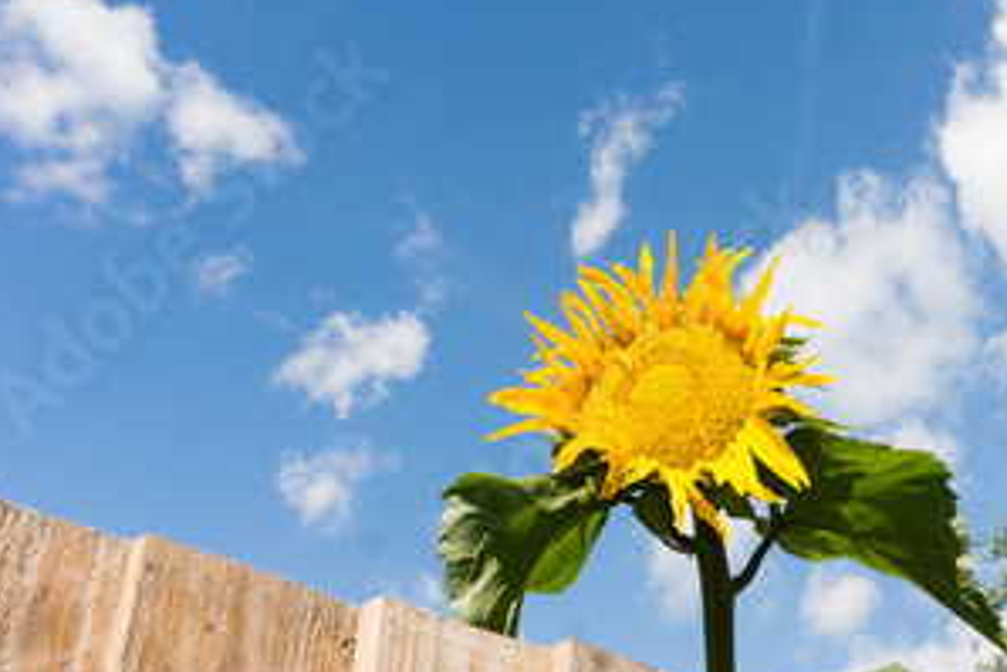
Please identify which of the sunflower center disc and pixel <62, 626> is nearest the camera.

pixel <62, 626>

Is it more than 23 inches from the camera to the sunflower stem at <718, 609>? (yes/no)

yes

In this picture, how far from the camera is pixel <143, 643> in inches? Number only.

27.6

Depth reading at the green leaf at <893, 528> in inches? Number only.

38.8

Let me know the depth of pixel <569, 379>. I need it in inches. Number only.

38.0

For this image, determine the depth of pixel <440, 639>. I need it in inches. Number only.

30.3

How far does the green leaf at <893, 528> sit from the sunflower center disc at <674, 396> in inches? Number only.

6.0

